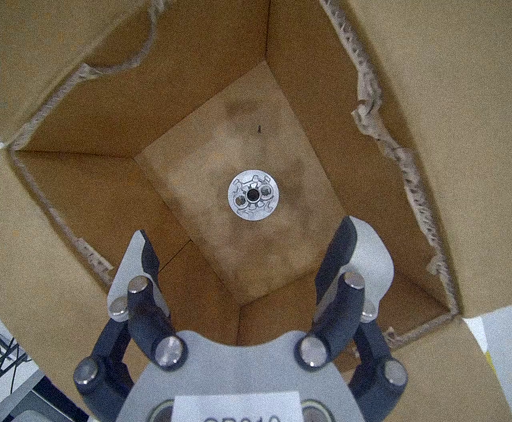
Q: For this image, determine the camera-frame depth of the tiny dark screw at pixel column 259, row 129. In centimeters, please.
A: About 25.7 centimeters from the camera.
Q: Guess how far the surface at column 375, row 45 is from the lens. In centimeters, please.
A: 9.7 centimeters, roughly.
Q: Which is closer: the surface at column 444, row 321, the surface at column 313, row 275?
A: Should be the surface at column 444, row 321.
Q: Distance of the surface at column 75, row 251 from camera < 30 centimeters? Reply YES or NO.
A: YES
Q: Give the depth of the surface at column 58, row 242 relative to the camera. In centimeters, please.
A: Looks like 13.9 centimeters.
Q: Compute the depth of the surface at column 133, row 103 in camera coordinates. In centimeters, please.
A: The depth is 16.6 centimeters.
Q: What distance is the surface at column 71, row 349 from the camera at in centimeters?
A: The depth is 15.6 centimeters.
